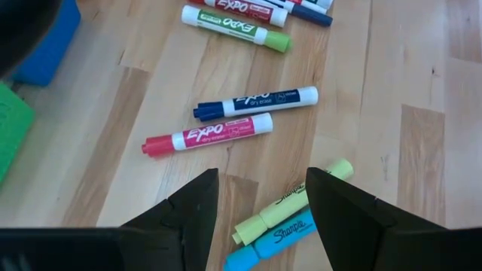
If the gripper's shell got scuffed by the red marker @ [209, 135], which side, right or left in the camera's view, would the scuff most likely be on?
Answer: left
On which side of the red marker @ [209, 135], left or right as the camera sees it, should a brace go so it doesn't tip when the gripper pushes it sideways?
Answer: left
